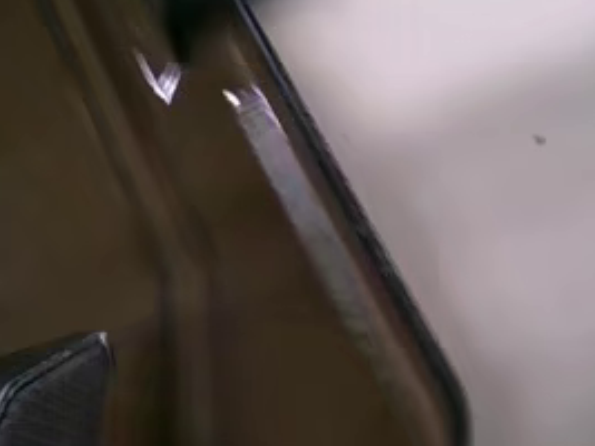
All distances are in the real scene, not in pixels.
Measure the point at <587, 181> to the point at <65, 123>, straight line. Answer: 3.0 inches
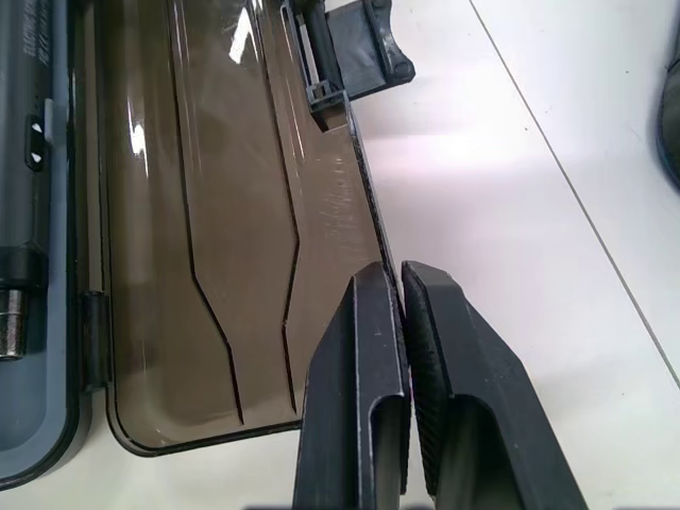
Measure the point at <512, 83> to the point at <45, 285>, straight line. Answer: 10.1 inches
